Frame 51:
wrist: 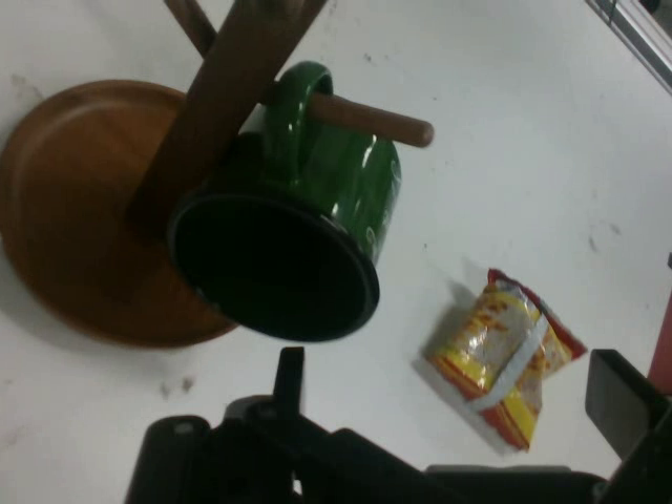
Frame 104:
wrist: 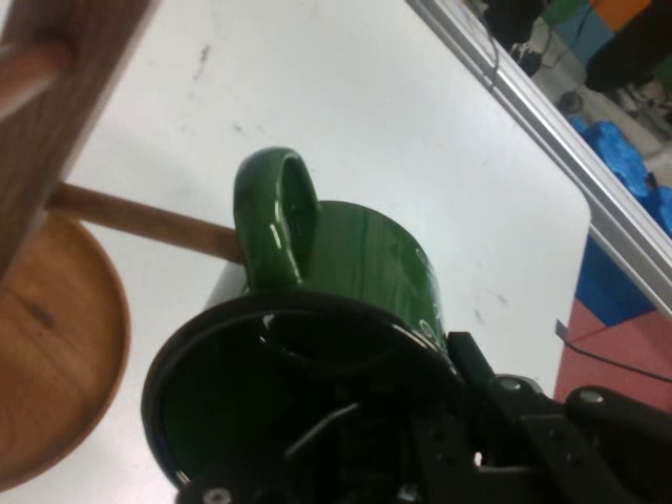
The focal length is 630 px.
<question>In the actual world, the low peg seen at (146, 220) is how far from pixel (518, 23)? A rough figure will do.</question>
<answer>About 1.49 metres apart.</answer>
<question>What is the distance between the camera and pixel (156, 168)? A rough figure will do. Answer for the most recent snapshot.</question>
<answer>I'd say 0.37 metres.</answer>
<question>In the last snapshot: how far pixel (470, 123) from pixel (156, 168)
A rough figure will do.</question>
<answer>The distance is about 0.33 metres.</answer>
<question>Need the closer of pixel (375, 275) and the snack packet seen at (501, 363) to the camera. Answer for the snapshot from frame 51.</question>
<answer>I'd say pixel (375, 275).</answer>
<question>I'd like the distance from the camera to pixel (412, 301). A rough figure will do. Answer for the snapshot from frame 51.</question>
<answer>About 0.40 metres from the camera.</answer>
